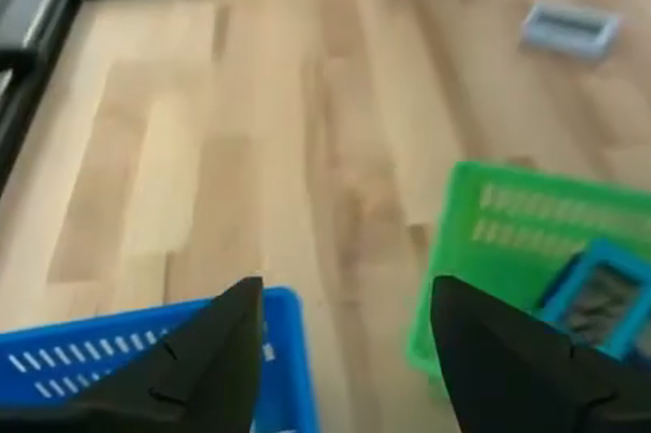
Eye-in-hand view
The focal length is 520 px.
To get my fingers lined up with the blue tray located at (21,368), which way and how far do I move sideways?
left by 13.9 cm
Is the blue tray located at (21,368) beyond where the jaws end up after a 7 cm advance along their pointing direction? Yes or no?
yes
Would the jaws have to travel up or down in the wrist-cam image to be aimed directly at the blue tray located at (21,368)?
down
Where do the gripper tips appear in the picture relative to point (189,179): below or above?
below
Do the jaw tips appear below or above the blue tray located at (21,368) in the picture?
above
